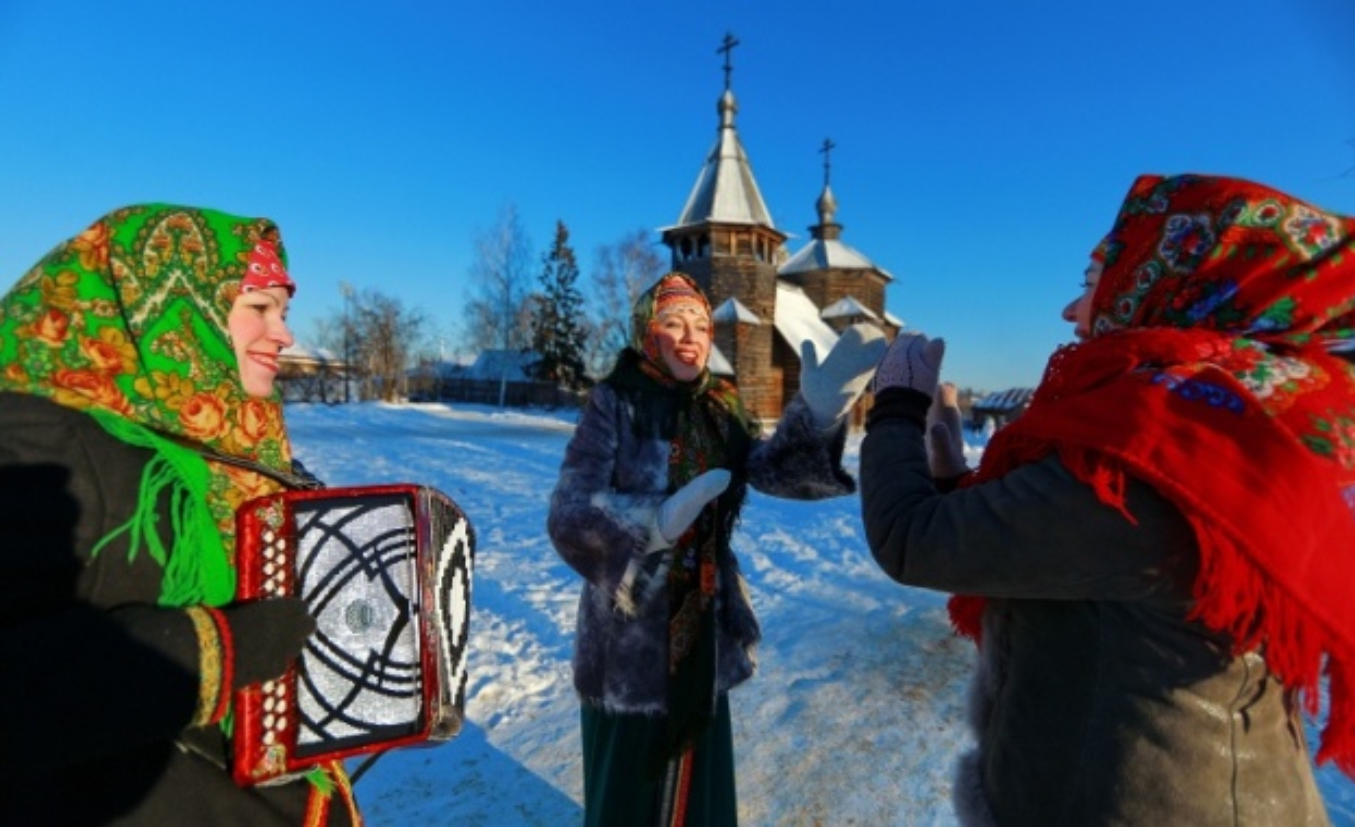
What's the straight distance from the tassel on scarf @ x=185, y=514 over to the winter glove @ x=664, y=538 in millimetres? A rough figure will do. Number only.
763
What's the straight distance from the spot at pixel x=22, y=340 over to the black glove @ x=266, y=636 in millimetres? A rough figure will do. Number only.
478
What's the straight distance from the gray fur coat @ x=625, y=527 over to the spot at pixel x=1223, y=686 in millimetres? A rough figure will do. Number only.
921
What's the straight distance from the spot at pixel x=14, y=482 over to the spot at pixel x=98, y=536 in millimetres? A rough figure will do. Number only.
105
